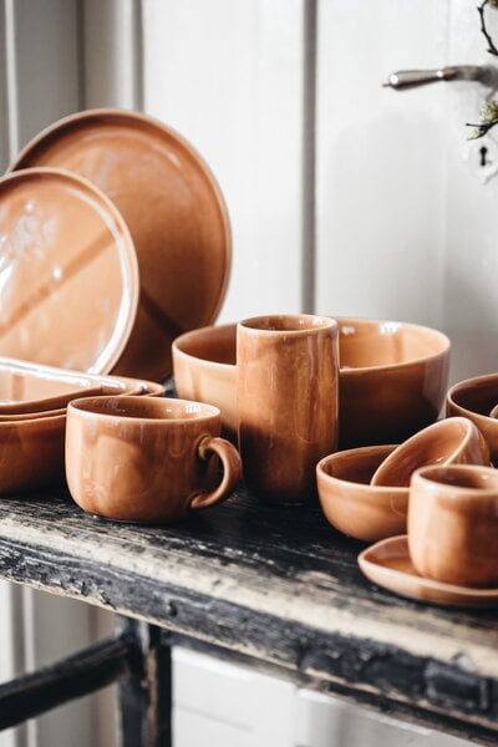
does the glazed ceramic plate near (152, 219) exceed 2.3 m in distance from the camera
Return a boolean.
false
What's the depth of the tall ceramic tumbler in this frame? [m] Just the number.
1.12
Which has the larger depth value, the wide terracotta bowl near (365, 376) or pixel (214, 291)?
pixel (214, 291)
Could you estimate how far pixel (423, 5) is from the camera? [m] Just the number.
1.39
Where along the depth axis is pixel (239, 310), counting from the camera? [m] Just the number.
1.60
Camera-to-pixel (163, 232) range? [m] Just the number.
1.40
If you stretched a string from pixel (423, 5) straight to the glazed ceramic plate near (152, 219), how long would it be? [m] Just the number.
0.31
